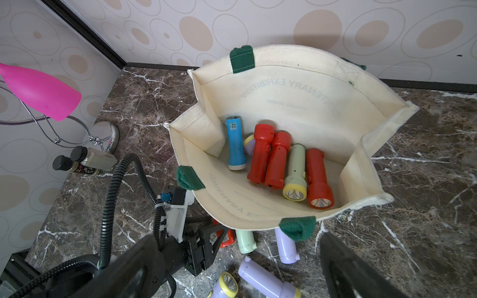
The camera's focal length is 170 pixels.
1. Where does the bagged pale green flashlight near (295,173) sit, left or right, with respect to the gripper?
Right.
2. Is the blue flashlight near (235,144) less than 20 centimetres away from the gripper tips or not? Return a boolean.
False
3. Moving forward 52 centimetres along where it's aimed, does the hand stay short of the bagged pale green flashlight near (295,173)? Return a boolean.
False
